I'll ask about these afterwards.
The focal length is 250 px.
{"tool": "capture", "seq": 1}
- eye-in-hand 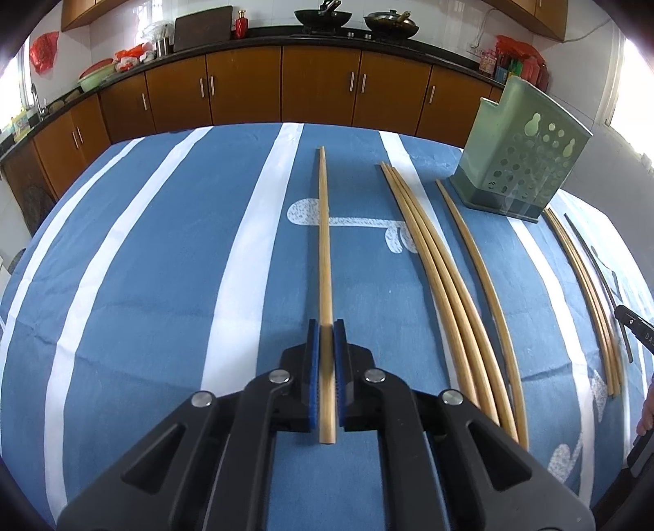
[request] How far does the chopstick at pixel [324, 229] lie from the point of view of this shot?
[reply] Approx. 17.4 cm.
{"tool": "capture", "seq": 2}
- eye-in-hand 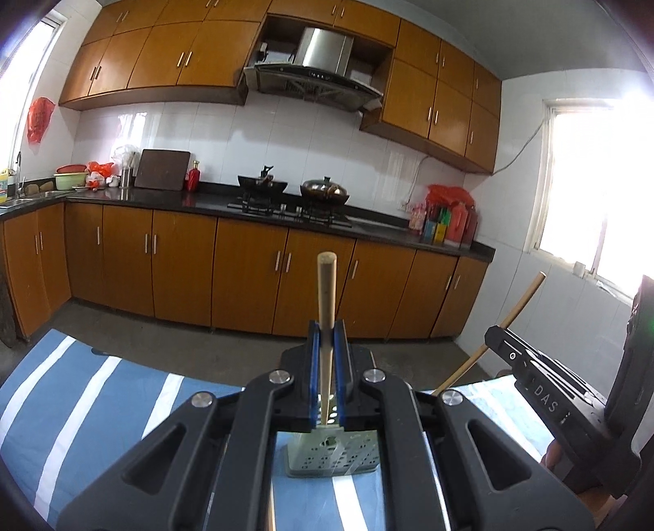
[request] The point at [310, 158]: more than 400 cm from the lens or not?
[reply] No.
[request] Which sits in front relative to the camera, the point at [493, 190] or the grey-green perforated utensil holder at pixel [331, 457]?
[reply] The grey-green perforated utensil holder at pixel [331, 457].
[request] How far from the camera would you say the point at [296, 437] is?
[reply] Approx. 21.4 cm.
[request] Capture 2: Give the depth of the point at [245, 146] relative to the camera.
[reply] Approx. 159.1 cm.
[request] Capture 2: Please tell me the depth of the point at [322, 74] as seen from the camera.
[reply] Approx. 113.8 cm.
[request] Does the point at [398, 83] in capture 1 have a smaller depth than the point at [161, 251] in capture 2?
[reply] Yes.
